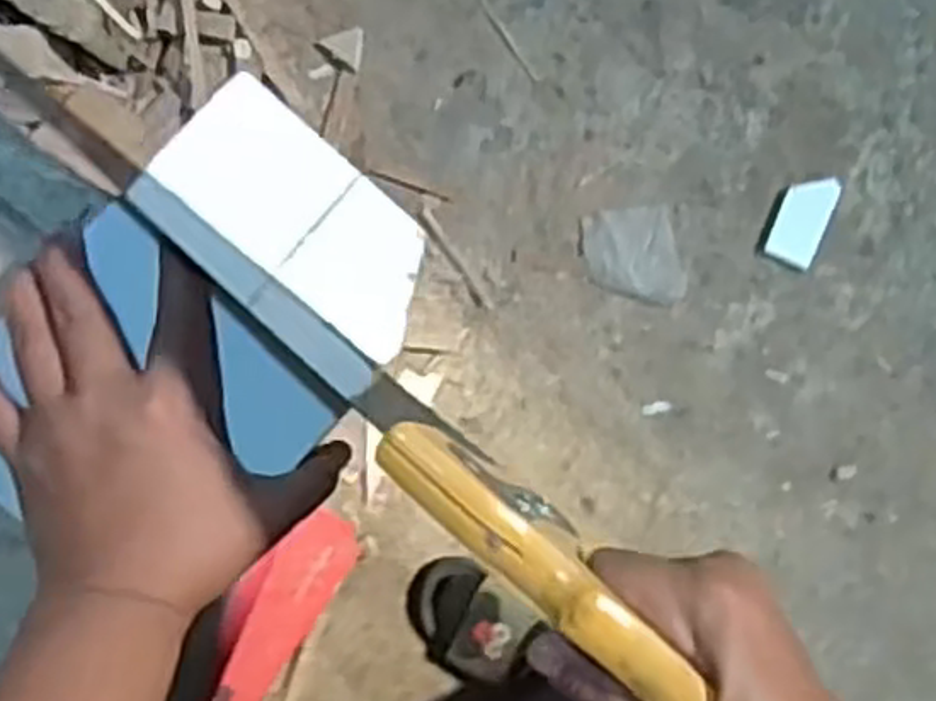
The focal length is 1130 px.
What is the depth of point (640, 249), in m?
1.21
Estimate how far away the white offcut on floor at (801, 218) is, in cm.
121.2
